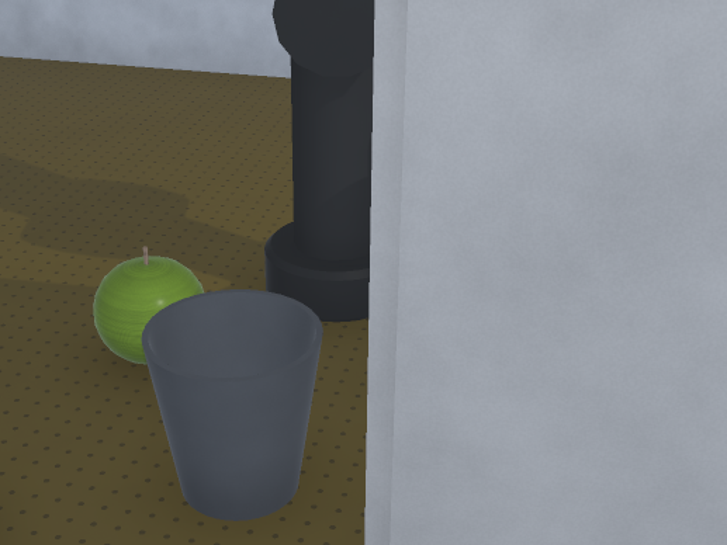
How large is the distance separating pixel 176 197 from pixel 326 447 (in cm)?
34.2

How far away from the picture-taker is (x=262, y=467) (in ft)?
1.58

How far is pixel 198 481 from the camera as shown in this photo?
487 millimetres

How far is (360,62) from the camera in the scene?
591 mm

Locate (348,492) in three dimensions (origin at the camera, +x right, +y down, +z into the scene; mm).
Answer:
(-7, 106, 517)

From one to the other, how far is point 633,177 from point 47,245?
1.868 feet

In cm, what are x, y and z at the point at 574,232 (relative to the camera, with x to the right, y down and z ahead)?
(5.3, -1.0, 27.0)

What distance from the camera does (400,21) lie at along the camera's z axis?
257mm

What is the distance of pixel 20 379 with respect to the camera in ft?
1.97

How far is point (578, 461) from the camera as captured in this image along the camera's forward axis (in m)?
0.30

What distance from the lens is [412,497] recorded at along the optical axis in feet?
1.04

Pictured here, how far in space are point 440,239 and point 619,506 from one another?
0.10 m

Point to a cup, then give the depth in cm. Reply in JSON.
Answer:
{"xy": [242, 417], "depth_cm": 46.0}

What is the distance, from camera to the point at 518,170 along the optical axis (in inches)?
10.45

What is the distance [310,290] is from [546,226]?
38.8 centimetres
